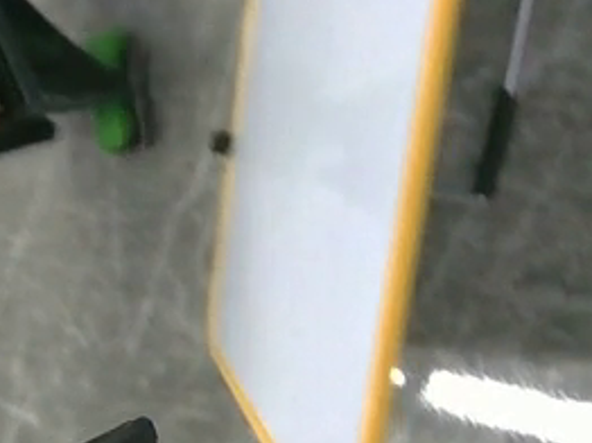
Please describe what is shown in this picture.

The picture shows a slightly blurred view of a large white panel with an orange-yellow frame, with the floor and several dark objects visible around it.

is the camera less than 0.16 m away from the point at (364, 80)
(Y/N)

N

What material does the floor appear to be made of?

Smooth grey concrete

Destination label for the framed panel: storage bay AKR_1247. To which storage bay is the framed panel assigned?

The framed panel is assigned to storage bay AKR_1247.

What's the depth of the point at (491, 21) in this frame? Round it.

about 0.44 m

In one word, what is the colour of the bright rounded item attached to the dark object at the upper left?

Green

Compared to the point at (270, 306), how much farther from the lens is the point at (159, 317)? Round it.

about 0.20 m

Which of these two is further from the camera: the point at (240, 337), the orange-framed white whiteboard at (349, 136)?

the point at (240, 337)

